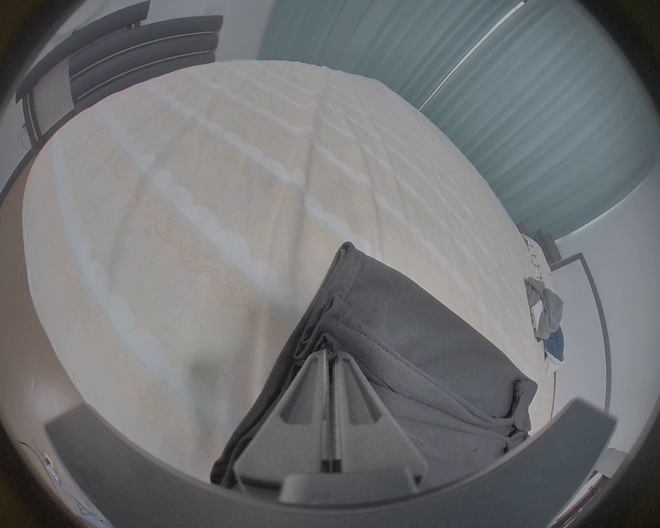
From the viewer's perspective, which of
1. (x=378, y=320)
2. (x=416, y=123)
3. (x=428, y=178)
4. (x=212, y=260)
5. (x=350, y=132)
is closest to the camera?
(x=212, y=260)

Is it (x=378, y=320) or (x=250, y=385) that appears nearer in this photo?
(x=250, y=385)

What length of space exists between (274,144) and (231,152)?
0.044 meters

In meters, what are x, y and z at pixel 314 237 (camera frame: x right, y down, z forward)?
(-0.011, -0.020, 0.131)

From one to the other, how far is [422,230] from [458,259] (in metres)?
0.082

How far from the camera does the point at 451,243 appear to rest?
9.01 inches

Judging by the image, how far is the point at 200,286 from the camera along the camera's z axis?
0.087 meters

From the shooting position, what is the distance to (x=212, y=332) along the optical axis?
8.2cm

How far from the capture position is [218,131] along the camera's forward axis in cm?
13.0

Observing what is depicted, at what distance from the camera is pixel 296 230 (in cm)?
12.7

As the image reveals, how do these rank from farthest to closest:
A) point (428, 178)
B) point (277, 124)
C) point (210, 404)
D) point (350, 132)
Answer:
point (428, 178)
point (350, 132)
point (277, 124)
point (210, 404)

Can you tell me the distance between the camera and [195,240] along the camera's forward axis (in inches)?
3.70

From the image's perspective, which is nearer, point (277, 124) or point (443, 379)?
point (443, 379)

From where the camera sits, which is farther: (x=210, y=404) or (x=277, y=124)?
(x=277, y=124)

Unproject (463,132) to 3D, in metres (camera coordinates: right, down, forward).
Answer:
(0.976, -0.950, 0.902)

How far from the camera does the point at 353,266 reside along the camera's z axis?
0.124 m

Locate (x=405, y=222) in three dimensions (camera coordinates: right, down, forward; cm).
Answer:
(8.6, -4.7, 19.0)

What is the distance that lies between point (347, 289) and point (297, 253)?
1.62 inches

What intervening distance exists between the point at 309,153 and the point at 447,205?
0.860ft

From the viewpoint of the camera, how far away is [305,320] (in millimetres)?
106

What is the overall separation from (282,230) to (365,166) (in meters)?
0.147

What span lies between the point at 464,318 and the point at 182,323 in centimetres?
27.1

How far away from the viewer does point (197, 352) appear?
75 mm
